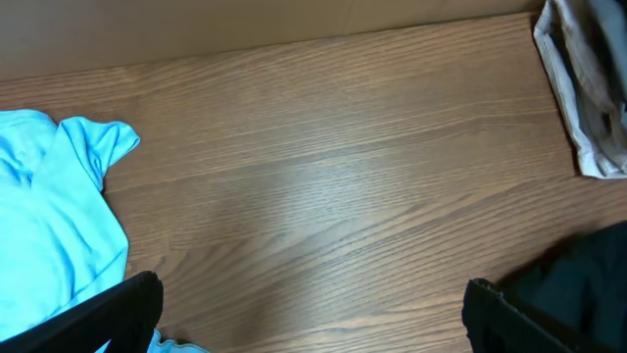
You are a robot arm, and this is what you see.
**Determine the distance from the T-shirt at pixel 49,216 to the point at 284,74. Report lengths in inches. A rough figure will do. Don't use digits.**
thirteen inches

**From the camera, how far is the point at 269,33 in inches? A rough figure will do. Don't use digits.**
sixteen inches

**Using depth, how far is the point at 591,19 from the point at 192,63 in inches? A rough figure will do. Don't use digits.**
twenty-one inches

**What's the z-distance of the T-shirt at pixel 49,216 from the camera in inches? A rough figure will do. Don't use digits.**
fourteen inches

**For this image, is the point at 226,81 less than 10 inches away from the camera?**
nope

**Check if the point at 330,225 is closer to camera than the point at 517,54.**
yep

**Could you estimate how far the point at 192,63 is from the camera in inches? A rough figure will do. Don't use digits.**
seventeen inches

